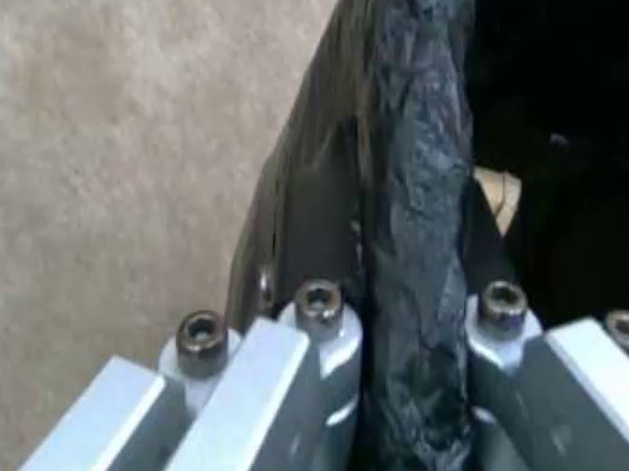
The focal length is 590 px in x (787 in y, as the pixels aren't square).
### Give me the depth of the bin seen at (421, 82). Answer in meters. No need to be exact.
0.10m.

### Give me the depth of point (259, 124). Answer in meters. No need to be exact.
0.54m.

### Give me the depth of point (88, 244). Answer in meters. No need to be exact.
0.43m.

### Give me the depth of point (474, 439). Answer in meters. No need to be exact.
0.09m.

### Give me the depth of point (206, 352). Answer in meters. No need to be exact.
0.09m.

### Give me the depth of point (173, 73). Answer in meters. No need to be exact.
0.52m.

